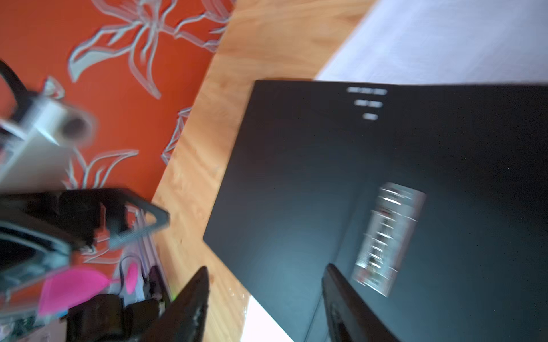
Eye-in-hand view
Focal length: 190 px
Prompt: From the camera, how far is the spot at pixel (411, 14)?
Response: around 0.230 m

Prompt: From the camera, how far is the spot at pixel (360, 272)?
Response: around 0.204 m

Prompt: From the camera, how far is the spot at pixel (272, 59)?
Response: around 0.371 m

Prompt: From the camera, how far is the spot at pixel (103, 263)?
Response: around 0.615 m

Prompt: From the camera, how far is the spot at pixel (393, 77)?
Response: around 0.227 m

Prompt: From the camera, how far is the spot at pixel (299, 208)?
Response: around 0.266 m

